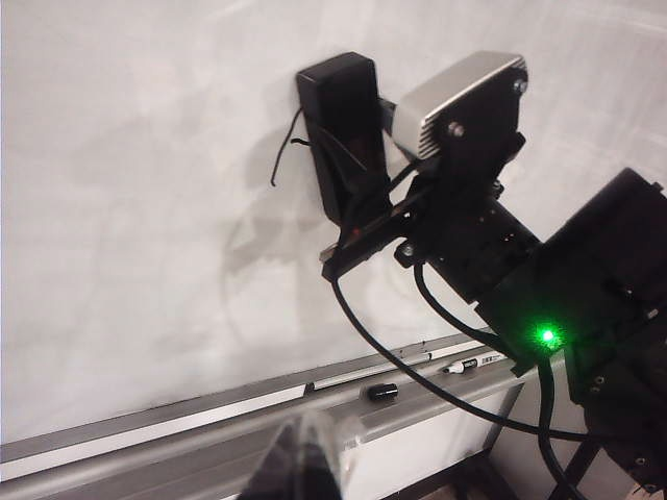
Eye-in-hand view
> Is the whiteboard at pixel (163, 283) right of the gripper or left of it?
Left
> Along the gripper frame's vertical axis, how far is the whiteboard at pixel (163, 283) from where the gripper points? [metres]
Down by 0.11 metres
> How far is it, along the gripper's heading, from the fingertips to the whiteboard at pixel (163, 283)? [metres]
0.23 metres
